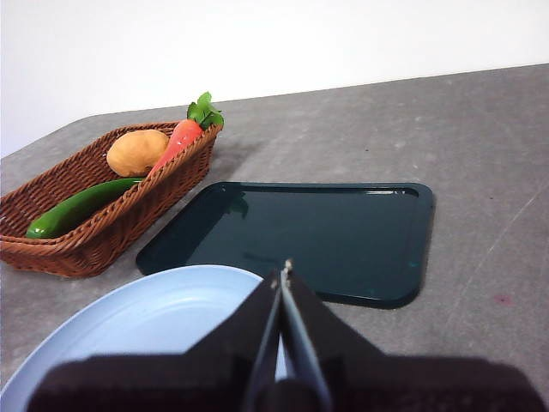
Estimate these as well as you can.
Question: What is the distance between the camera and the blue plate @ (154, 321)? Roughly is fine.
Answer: 0.32 meters

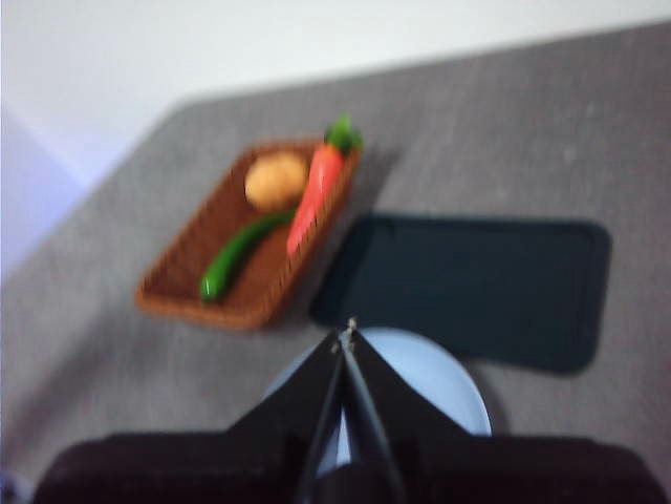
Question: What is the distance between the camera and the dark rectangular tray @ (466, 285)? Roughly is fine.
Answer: 0.45 meters

